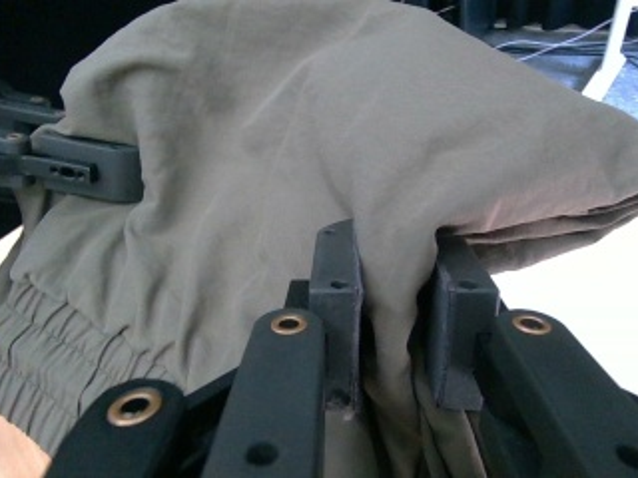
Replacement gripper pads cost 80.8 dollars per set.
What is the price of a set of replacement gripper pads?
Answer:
80.8 dollars
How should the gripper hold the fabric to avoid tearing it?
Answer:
Grip gently without yanking
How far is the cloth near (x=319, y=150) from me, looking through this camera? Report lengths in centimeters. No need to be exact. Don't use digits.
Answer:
Twelve centimetres.
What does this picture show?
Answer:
Black robotic gripper jaws pinch a fold of grayish-olive fabric with a gathered elastic section, while another black gripper holds it at the left.
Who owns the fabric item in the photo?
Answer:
The photo can't tell me who owns it.
